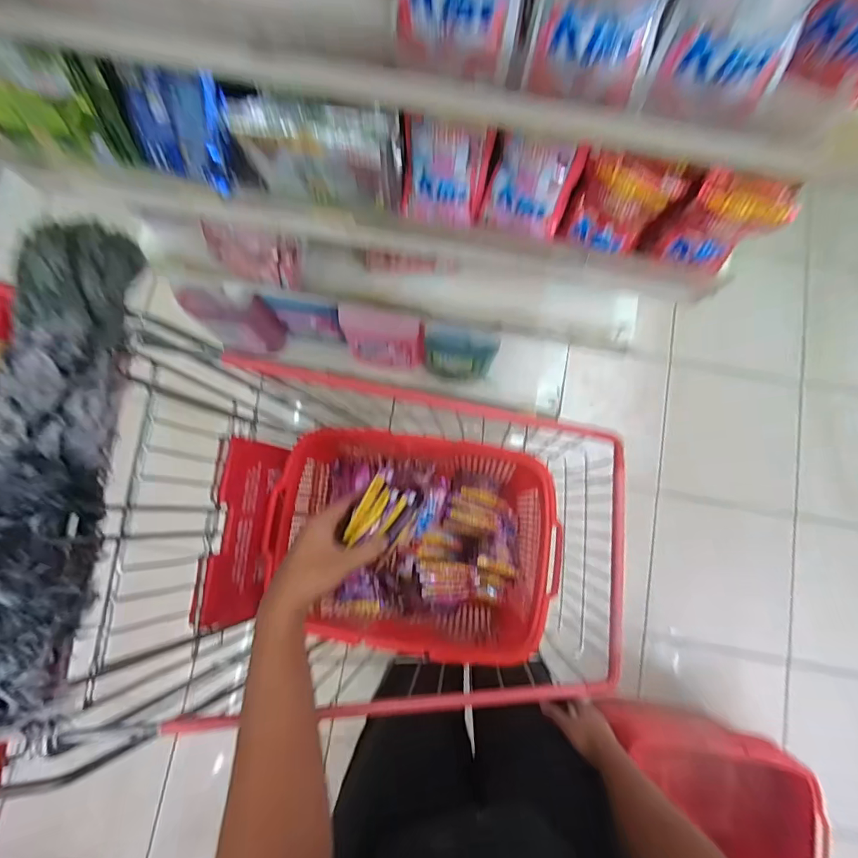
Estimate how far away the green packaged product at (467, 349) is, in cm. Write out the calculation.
Endpoints: (424, 348), (499, 348)
Physical span ≈ 17.6 cm
Apparent span = 499 − 424 = 75 px
Focal length ≈ 450 px
Depth = focal length × physical span / apparent span = 450 × 17.6 / 75 = 105.6 cm
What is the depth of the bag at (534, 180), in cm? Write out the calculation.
Endpoints: (548, 141), (525, 234)
Physical span ≈ 10.1 cm
Apparent span = √((548 − 525)² + (234 − 141)²) = 96 px
Depth = focal length × physical span / apparent span = 450 × 10.1 / 96 = 47.3 cm
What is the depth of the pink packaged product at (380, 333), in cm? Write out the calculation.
Endpoints: (340, 328), (423, 342)
Physical span ≈ 19.7 cm
Apparent span = √((423 − 340)² + (342 − 328)²) = 84 px
Depth = focal length × physical span / apparent span = 450 × 19.7 / 84 = 105.5 cm
